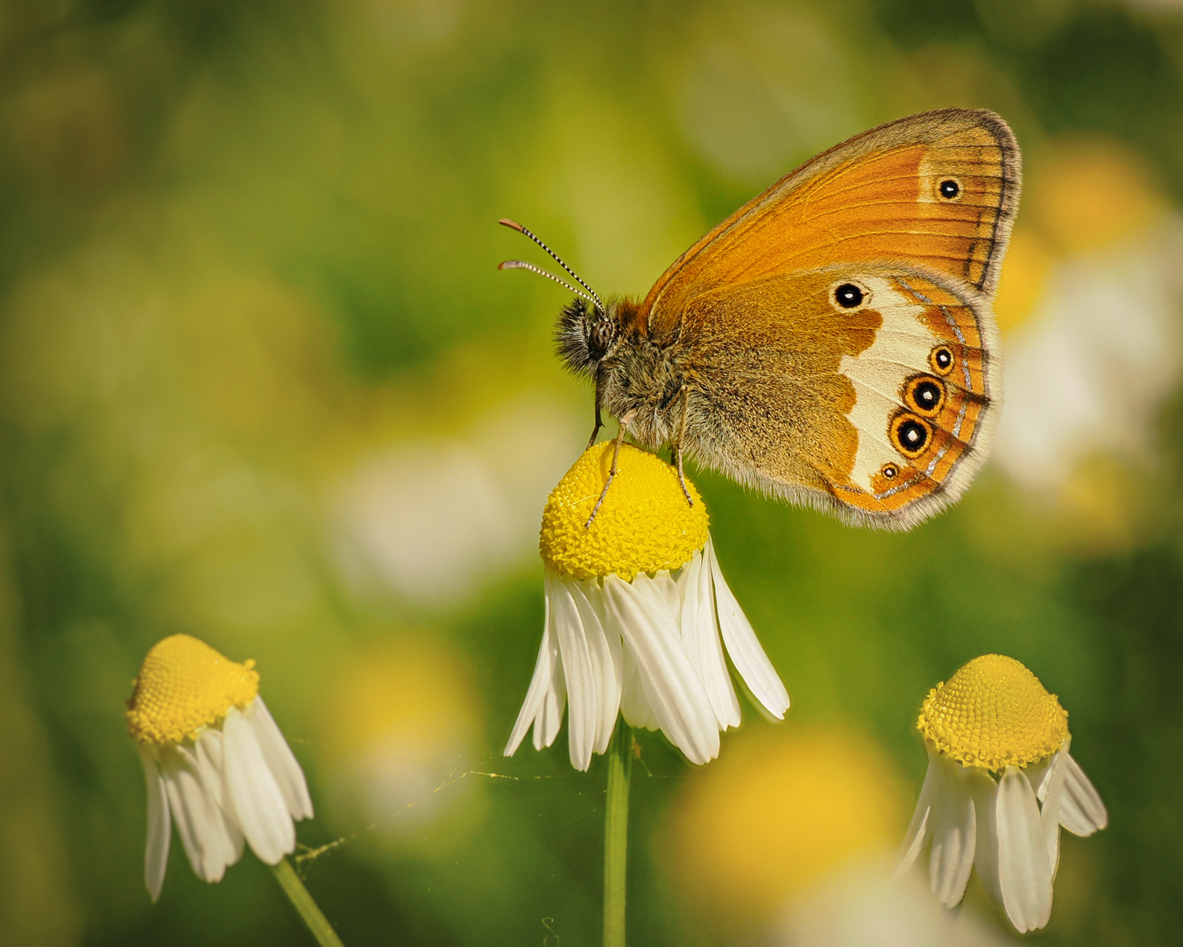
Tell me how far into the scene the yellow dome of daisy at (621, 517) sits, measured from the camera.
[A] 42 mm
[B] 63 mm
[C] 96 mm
A
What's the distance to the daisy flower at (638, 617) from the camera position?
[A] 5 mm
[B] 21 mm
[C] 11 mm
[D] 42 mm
D
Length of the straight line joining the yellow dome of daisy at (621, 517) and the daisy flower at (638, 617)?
5 mm
